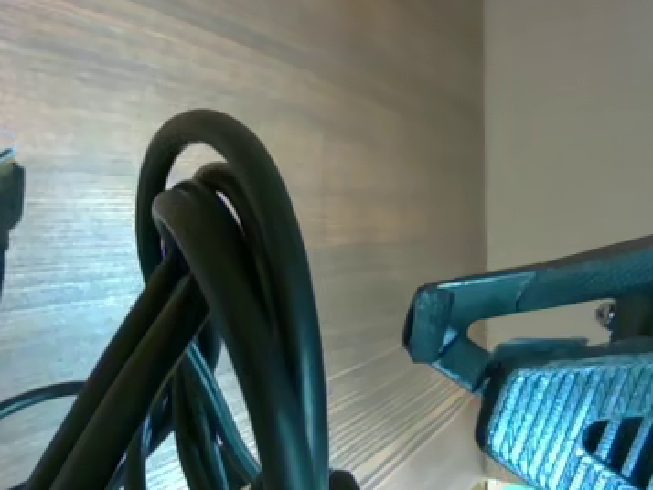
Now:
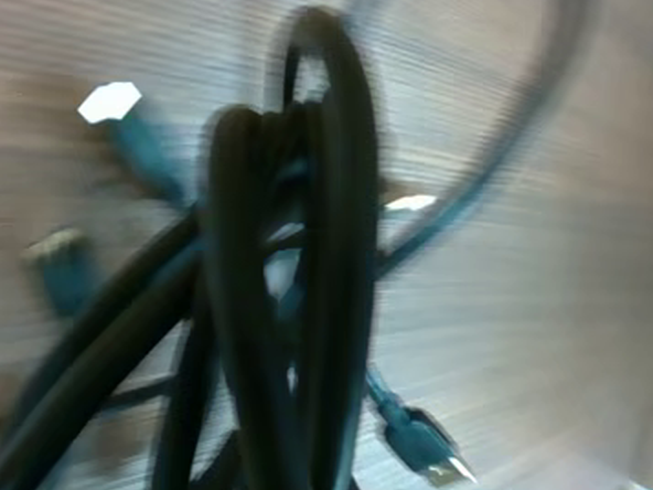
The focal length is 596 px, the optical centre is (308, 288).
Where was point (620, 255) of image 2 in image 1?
[368, 285]
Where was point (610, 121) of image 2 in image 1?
[306, 185]
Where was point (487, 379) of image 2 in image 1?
hidden
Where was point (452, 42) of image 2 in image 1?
[119, 160]
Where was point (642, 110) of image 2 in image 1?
[336, 170]
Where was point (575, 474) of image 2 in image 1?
[411, 484]
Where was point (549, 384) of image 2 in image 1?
[343, 409]
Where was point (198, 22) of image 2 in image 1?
out of view
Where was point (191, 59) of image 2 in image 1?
out of view
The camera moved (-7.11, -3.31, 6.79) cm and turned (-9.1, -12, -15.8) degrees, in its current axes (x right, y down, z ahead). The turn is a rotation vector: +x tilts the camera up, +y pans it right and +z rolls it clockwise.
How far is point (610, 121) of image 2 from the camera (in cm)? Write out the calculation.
In image 1: (306, 185)
Lens distortion: small
Without the rotation = (306, 185) rotated by (9.1, 12, 15.8) degrees = (478, 102)
Parallax in x = 478 - 610 = -132 px
Pixels from centre = 478 - 308 = 170 px
Depth = (focal length × move right - pixels from centre × move ahead) / parallax = (596 × (-7.11) - 170 × 6.79) / (-132) = (-4237.56 - 1154.3) / (-132) = -5391.86 / (-132) = 40.8 cm
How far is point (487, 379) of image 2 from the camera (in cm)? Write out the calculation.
In image 1: hidden, so can't triangulate
Depth by eye ≈ 40.8 cm
